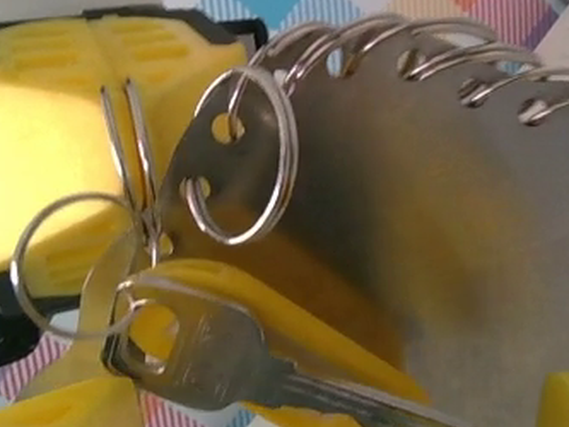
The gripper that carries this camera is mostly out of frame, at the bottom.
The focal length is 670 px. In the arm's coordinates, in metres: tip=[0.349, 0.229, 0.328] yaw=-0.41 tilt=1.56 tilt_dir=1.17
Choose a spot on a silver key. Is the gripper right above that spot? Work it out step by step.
Silver key: pixel (234, 362)
Going straight down, the gripper lands: below the image
Error right in the image ≈ -0.007 m
Error up in the image ≈ 0.004 m
Image right, in the arm's axes = (cos(yaw), sin(yaw)) = (cos(-0.41), sin(-0.41)) = (0.917, -0.399)
Image up, in the arm's axes = (-sin(yaw), cos(yaw)) = (0.399, 0.917)
Move = error right · image right + error up · image up = -0.007 · (0.917, -0.399) + 0.004 · (0.399, 0.917) = (-0.005, 0.006) m
Goal = tip + move = (0.349, 0.229) + (-0.005, 0.006) = (0.344, 0.235) m
Length of the move = √((-0.005)² + 0.006²) = 0.008 m
Lined up (within 0.02 m)? 0.008 < 0.02, so yes
